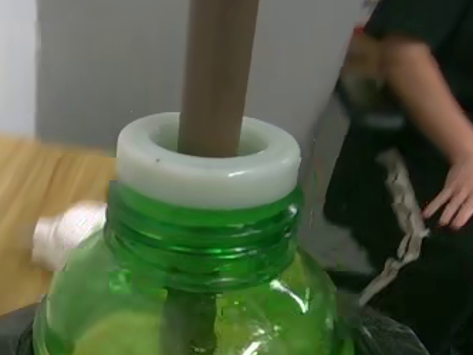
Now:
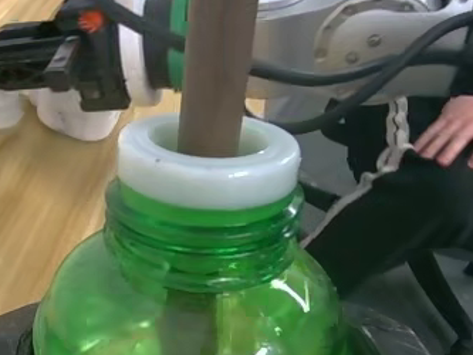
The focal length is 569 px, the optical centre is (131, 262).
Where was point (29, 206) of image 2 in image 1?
out of view
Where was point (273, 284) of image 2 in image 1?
on the gripper
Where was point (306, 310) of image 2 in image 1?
on the gripper
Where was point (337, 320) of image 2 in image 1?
on the gripper
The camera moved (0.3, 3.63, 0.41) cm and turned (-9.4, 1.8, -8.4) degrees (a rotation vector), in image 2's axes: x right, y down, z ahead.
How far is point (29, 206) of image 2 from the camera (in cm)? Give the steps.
Same point in image 1: out of view, so can't triangulate
Depth by eye ≈ 32.4 cm
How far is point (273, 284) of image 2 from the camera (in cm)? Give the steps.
Same point in image 1: it moves with the camera, so can't triangulate
Depth by eye ≈ 7.0 cm
